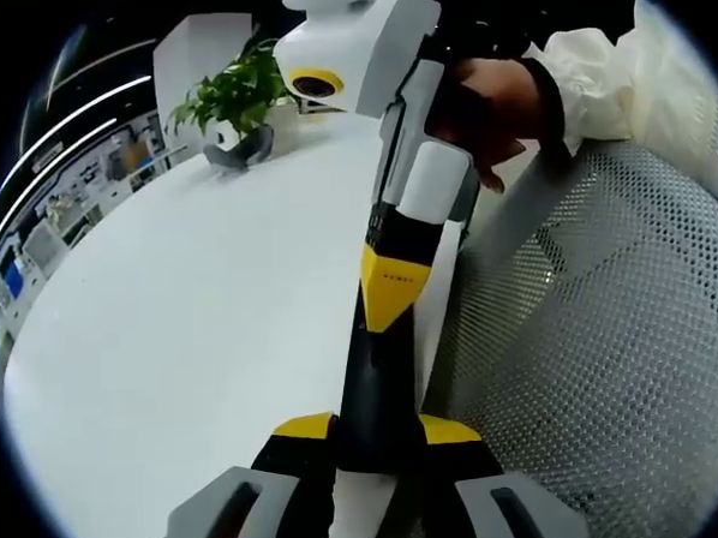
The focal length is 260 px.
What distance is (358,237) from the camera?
25.3cm

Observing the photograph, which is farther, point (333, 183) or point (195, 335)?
point (333, 183)

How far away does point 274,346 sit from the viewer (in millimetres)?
162

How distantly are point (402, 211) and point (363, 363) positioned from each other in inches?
2.79

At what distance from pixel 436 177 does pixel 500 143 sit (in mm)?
69

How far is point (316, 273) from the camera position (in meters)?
0.215

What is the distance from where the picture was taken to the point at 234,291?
206mm

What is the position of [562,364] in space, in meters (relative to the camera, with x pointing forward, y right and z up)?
(0.085, 0.096, -0.044)

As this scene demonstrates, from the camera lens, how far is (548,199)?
0.438ft

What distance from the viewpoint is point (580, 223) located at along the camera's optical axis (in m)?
0.103

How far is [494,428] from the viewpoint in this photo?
0.101 meters

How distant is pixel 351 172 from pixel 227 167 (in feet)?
0.900

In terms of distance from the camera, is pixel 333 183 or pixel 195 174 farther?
pixel 195 174

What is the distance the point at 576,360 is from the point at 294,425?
128mm

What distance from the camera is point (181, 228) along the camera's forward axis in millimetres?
321

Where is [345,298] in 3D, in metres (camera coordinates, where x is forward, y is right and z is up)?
(0.192, -0.011, -0.022)

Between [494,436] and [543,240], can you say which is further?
[543,240]

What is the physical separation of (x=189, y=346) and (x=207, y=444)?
3.28 inches

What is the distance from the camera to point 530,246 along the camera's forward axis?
14.1 cm

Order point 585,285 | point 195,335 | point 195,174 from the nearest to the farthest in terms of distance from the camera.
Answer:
point 585,285 → point 195,335 → point 195,174

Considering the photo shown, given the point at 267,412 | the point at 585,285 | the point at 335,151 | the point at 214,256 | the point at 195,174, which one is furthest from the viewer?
the point at 195,174

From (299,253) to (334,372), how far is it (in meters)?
0.128

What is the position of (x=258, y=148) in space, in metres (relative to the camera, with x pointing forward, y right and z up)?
(0.518, -0.239, 0.286)
